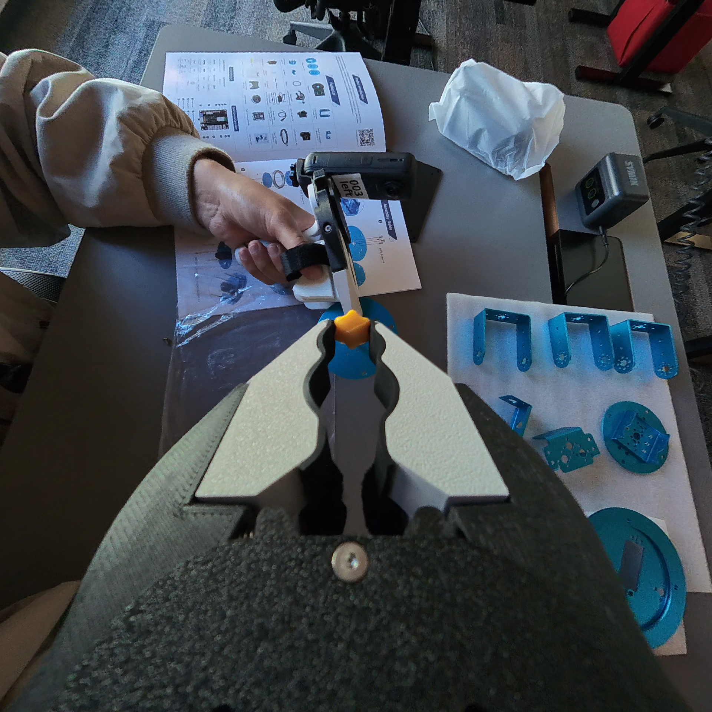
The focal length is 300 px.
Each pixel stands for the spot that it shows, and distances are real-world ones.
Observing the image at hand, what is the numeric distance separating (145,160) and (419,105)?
1.281ft

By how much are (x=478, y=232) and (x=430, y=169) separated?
116 mm

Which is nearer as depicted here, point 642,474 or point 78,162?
point 78,162

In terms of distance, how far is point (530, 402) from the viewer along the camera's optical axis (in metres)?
0.345

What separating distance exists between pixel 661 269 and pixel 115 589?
2.039 feet

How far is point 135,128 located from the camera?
28.8 cm

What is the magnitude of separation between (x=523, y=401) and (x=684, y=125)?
8.284 ft

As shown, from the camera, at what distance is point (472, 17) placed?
171.5cm

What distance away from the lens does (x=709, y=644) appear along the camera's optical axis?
29.9cm

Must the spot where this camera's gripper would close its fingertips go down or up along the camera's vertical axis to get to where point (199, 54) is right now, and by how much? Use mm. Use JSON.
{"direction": "up", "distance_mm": 422}

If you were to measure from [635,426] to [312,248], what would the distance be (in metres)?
0.408

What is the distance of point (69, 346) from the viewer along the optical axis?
312 mm

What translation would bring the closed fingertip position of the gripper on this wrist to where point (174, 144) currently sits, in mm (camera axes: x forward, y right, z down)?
(142, -178, -193)

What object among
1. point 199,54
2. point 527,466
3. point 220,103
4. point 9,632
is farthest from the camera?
point 199,54

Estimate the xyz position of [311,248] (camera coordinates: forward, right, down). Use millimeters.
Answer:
(267, -40, -96)

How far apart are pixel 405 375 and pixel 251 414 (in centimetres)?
4.9

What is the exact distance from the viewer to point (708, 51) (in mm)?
1880

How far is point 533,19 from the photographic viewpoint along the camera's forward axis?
1.771m

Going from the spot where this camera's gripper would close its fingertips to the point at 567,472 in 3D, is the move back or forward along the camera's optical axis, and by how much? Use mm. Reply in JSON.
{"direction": "forward", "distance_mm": 151}

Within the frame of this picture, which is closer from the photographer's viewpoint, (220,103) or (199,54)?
(220,103)

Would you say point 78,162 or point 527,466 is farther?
point 78,162

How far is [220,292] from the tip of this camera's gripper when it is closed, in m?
0.255

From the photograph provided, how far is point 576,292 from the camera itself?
397 mm

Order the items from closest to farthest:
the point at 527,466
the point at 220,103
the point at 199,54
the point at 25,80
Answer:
the point at 527,466 < the point at 25,80 < the point at 220,103 < the point at 199,54

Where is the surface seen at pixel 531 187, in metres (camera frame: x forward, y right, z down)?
(0.436, 0.257, -0.246)

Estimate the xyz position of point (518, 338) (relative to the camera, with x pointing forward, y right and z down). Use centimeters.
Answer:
(36.1, 19.7, -2.2)

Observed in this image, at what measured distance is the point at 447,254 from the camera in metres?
0.392
